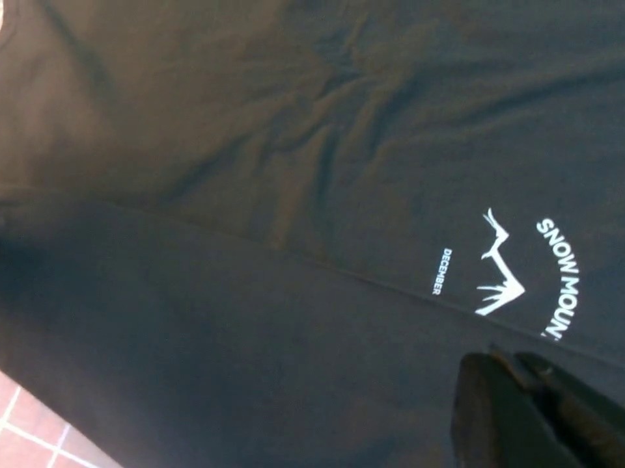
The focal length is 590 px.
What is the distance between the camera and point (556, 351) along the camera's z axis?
324 mm

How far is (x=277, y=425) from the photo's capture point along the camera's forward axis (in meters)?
0.344

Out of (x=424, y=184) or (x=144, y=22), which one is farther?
(x=144, y=22)

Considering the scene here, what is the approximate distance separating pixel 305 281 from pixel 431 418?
0.110 m

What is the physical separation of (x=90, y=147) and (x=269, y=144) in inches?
5.80

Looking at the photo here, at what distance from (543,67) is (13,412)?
1.358 ft

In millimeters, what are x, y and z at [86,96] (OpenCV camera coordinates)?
(-181, -111, 471)

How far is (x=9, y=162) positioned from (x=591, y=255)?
42.6cm

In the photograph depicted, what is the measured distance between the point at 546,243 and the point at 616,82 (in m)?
0.113

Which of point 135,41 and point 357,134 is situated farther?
point 135,41

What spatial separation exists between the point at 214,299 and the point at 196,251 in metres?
0.039

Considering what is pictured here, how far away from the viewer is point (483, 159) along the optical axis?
1.227 ft

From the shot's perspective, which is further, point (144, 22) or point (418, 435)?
point (144, 22)

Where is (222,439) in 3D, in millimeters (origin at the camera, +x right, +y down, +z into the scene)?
(-54, 123, 349)

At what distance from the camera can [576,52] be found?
0.385m

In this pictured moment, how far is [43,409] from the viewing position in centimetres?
38.3

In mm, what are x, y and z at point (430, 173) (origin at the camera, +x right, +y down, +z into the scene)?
(74, -38, 379)

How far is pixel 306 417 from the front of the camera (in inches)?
13.46

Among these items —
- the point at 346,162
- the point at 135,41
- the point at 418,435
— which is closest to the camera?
the point at 418,435

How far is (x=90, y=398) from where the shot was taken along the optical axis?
0.379 m

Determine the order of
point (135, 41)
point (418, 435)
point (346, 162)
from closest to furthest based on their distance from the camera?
1. point (418, 435)
2. point (346, 162)
3. point (135, 41)

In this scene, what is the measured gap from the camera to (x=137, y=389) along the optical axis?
37.2cm

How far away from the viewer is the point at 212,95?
1.445 feet
